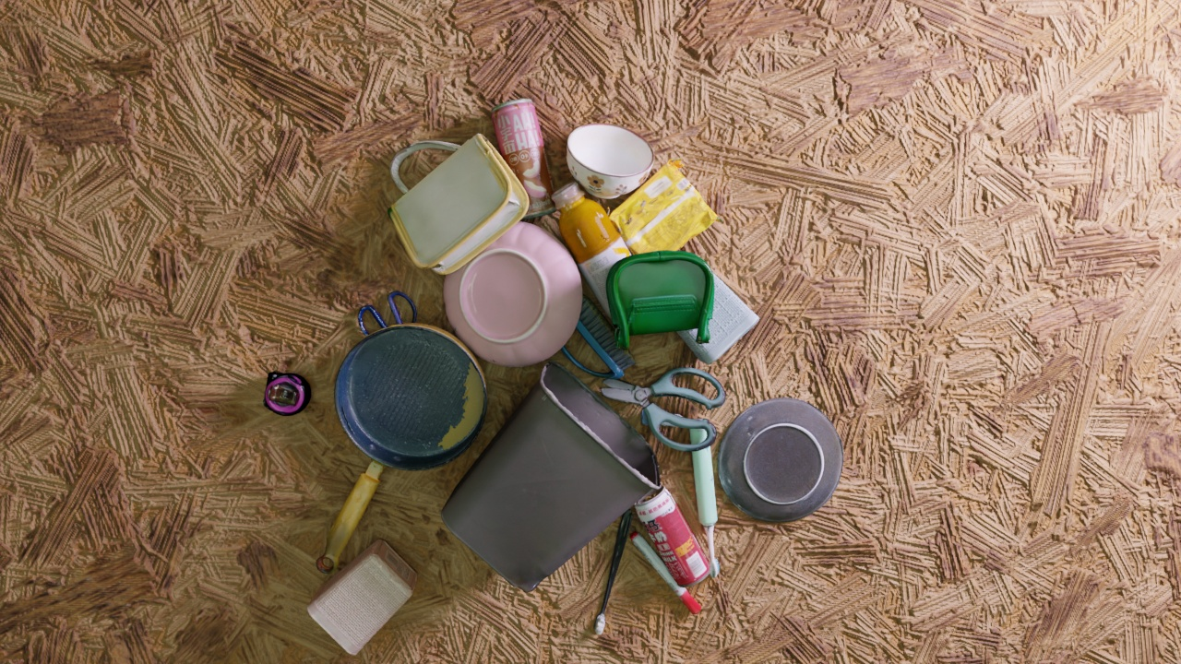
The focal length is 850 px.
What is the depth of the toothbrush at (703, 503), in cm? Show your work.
Edges: (698, 428), (713, 578)
True size parallel to the image plane ≈ 20.8 cm
Apparent size = √((713 - 698)² + (578 - 428)²) = 151 px
Distance from the camera = focal length · true size / apparent size = 850 · 20.8 / 151 = 117.1 cm
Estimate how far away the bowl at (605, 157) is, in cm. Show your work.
Edges: (566, 160), (653, 160)
True size parallel to the image plane ≈ 11.2 cm
Apparent size = 653 - 566 = 87 px
Distance from the camera = focal length · true size / apparent size = 850 · 11.2 / 87 = 109.4 cm
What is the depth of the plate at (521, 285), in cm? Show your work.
Edges: (457, 337), (570, 253)
True size parallel to the image plane ≈ 18.1 cm
Apparent size = √((570 - 457)² + (337 - 253)²) = 141 px
Distance from the camera = focal length · true size / apparent size = 850 · 18.1 / 141 = 109.1 cm
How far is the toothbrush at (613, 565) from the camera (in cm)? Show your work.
Edges: (628, 509), (597, 635)
True size parallel to the image plane ≈ 18.0 cm
Apparent size = √((628 - 597)² + (635 - 509)²) = 130 px
Distance from the camera = focal length · true size / apparent size = 850 · 18.0 / 130 = 117.7 cm
